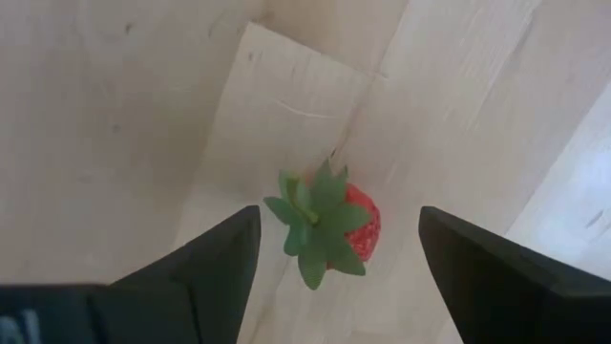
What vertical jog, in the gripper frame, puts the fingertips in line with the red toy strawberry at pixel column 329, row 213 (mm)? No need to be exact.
9 millimeters up
